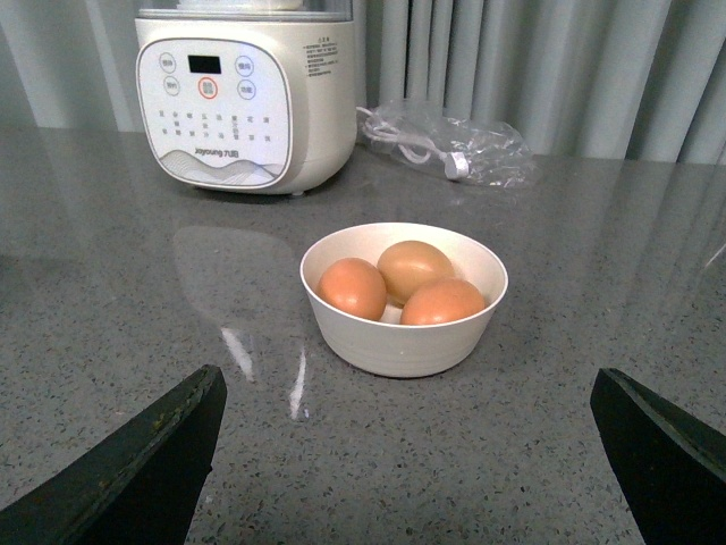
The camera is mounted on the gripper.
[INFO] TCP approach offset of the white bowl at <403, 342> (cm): 10.1
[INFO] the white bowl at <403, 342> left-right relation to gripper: right
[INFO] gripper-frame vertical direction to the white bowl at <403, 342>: down
